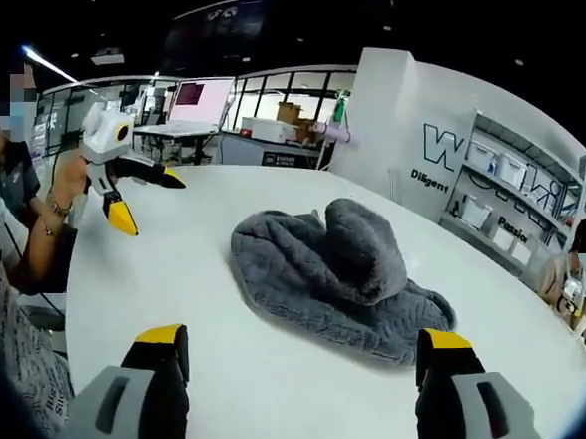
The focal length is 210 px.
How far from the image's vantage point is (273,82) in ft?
15.512

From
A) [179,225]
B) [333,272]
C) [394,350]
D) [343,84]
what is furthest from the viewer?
[343,84]

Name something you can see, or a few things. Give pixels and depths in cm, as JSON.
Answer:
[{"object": "table", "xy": [174, 272], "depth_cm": 24.0}, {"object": "towel", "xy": [332, 272], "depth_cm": 24.8}, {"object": "screen", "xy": [198, 104], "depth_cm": 78.3}]

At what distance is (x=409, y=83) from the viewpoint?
2213 mm

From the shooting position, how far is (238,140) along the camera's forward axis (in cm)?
247.5

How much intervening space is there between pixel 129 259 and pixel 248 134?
2569 millimetres

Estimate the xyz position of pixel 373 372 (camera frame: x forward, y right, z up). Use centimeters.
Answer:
(17.1, 8.6, -16.5)

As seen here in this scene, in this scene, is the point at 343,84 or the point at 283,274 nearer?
the point at 283,274

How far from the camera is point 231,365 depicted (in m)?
0.154

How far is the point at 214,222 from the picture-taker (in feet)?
1.260

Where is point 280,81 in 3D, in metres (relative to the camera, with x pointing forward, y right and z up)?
(4.574, -0.371, 3.560)

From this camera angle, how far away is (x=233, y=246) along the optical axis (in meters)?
0.277

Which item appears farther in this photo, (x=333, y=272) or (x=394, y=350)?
(x=333, y=272)

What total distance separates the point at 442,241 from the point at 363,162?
2424 millimetres

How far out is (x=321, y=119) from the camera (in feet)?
13.357

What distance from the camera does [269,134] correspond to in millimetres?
2323

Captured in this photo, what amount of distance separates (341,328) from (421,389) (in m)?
0.159

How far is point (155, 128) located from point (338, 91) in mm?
4002
